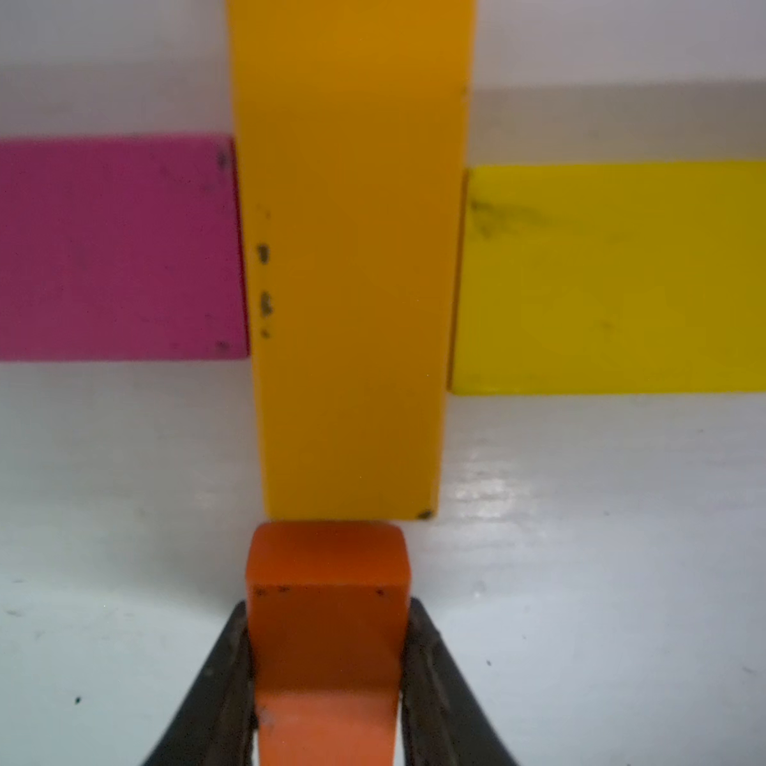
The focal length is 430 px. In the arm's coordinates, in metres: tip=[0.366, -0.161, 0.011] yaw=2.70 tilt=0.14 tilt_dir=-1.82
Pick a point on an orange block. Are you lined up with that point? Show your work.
Orange block: at (325, 664)
Where the gripper would land: (331, 620)
Error right in the image: about -0.001 m
Error up in the image: about 0.005 m (measured in the arm's xy plane; from this camera angle, the point appears below the landing spot)
Image right, in the arm's axes = (cos(yaw), sin(yaw)) = (cos(2.70), sin(2.70)) = (-0.904, 0.427)
Image up, in the arm's axes = (-sin(yaw), cos(yaw)) = (-0.427, -0.904)
Move = error right * image right + error up * image up = -0.001 * (-0.904, 0.427) + 0.005 * (-0.427, -0.904) = (-0.001, -0.005) m
Target = tip + move = (0.366, -0.161) + (-0.001, -0.005) = (0.365, -0.166) m
Distance to move = sqrt((-0.001)^2 + (-0.005)^2) = 0.005 m
Lined up (within 0.02 m)? 0.005 < 0.02, so yes
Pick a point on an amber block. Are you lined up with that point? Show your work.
Amber block: at (348, 266)
Where the gripper would land: (331, 620)
Error right in the image: about 0.003 m
Error up in the image: about 0.073 m
Image right, in the arm's axes = (cos(yaw), sin(yaw)) = (cos(2.70), sin(2.70)) = (-0.904, 0.427)
Image up, in the arm's axes = (-sin(yaw), cos(yaw)) = (-0.427, -0.904)
Move = error right * image right + error up * image up = 0.003 * (-0.904, 0.427) + 0.073 * (-0.427, -0.904) = (-0.034, -0.065) m
Target = tip + move = (0.366, -0.161) + (-0.034, -0.065) = (0.332, -0.226) m
Distance to move = sqrt((-0.034)^2 + (-0.065)^2) = 0.073 m
Lined up (within 0.02 m)? 0.073 >= 0.02, so no
